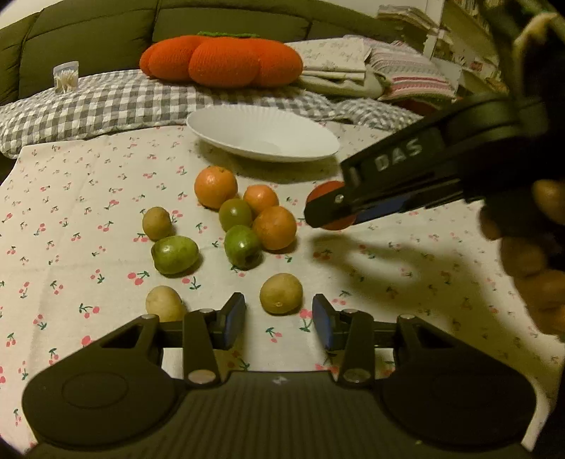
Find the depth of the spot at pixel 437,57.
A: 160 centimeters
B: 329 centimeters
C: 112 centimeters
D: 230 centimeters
C
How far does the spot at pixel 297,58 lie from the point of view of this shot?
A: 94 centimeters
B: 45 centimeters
B
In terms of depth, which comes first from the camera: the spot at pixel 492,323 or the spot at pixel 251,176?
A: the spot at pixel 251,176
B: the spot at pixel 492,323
B
